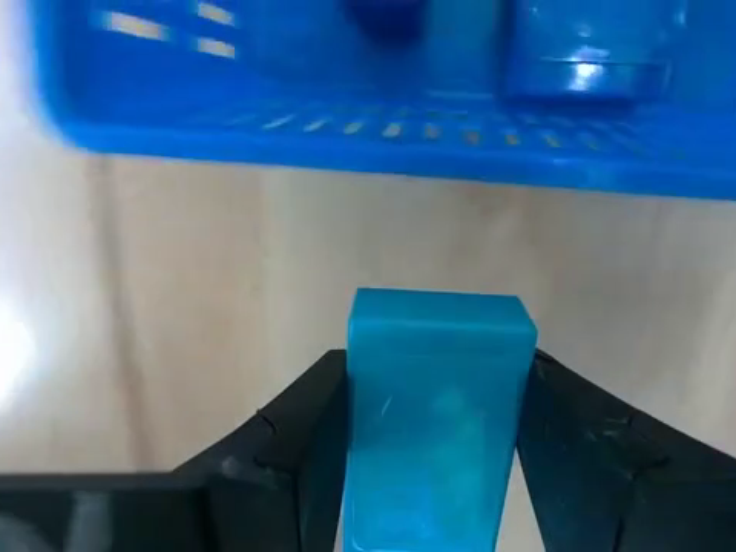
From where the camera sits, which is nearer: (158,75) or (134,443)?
(158,75)

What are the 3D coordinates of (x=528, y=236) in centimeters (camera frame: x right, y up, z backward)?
(4.2, 1.0, -12.9)

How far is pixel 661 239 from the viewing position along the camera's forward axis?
0.411 ft

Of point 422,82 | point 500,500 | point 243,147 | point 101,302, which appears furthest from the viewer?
point 101,302

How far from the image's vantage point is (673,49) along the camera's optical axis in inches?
4.26

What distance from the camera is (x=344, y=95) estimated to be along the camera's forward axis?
122mm

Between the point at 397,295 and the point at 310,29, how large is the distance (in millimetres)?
69

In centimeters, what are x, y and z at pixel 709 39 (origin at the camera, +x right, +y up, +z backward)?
(7.6, 5.3, -10.7)

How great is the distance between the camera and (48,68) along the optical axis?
7.5 cm

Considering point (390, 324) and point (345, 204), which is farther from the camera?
point (345, 204)

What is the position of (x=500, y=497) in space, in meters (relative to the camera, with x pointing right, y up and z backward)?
(0.027, -0.044, -0.098)

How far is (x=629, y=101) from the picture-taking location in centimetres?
10.7

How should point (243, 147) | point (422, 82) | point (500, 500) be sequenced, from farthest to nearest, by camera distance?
point (422, 82) → point (500, 500) → point (243, 147)

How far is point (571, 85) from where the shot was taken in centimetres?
10.5

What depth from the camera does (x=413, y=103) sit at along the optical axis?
0.392 feet

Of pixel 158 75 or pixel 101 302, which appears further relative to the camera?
pixel 101 302

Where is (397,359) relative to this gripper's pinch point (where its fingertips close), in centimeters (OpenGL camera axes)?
(-0.9, 0.5, 2.1)

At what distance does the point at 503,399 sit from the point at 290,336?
74mm

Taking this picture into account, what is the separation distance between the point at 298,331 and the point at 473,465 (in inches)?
2.69

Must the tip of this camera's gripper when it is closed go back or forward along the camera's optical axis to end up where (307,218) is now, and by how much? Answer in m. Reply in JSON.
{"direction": "forward", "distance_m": 0.026}

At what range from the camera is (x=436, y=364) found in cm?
8.8

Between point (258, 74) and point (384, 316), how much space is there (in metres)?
0.073

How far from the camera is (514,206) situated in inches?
5.02

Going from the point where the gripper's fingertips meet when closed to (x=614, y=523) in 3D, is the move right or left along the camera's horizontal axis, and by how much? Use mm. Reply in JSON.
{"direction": "right", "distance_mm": 18}

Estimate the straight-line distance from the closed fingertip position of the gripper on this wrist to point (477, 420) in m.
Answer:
0.020

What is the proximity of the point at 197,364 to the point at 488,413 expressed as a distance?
98 millimetres

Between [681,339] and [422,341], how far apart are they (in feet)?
0.294
